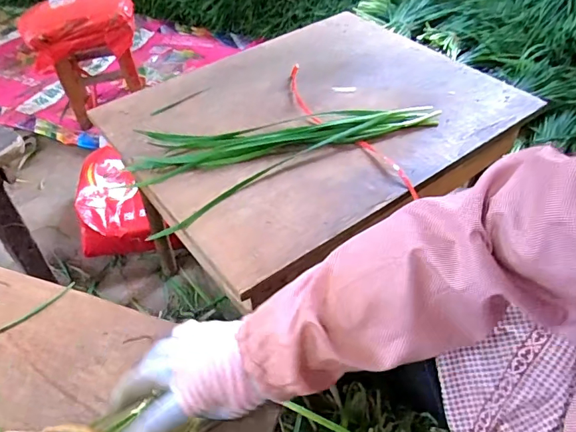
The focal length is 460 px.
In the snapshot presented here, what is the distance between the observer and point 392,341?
0.373 m

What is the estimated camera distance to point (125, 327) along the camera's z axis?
532 millimetres

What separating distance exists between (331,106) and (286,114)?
0.080 meters

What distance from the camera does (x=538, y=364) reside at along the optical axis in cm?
40.8

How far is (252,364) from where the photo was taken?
1.261 feet

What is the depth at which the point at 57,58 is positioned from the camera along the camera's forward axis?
48.80 inches

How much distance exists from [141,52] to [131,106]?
1087mm

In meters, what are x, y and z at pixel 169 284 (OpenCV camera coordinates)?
(-0.260, 0.149, 1.014)

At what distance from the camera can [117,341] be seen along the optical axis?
520 millimetres

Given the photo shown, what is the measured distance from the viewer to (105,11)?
3.994ft

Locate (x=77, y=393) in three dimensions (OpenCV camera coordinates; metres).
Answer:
(-0.219, 0.184, 0.481)

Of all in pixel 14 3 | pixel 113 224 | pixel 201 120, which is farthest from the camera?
pixel 14 3

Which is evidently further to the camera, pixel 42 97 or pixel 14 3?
pixel 14 3

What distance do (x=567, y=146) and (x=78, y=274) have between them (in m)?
1.289

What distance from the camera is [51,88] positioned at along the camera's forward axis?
159.6cm

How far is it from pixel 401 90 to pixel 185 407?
0.600m

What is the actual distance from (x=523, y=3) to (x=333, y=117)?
1389mm

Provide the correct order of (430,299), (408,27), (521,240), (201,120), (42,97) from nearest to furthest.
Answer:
(521,240)
(430,299)
(201,120)
(408,27)
(42,97)

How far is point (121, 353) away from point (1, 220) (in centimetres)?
42.6

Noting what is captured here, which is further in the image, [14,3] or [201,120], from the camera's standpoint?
[14,3]

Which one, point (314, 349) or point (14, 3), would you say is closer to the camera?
point (314, 349)

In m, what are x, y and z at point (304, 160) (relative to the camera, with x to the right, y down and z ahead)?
(0.023, -0.078, 0.653)

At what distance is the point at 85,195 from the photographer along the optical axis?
99.4 centimetres
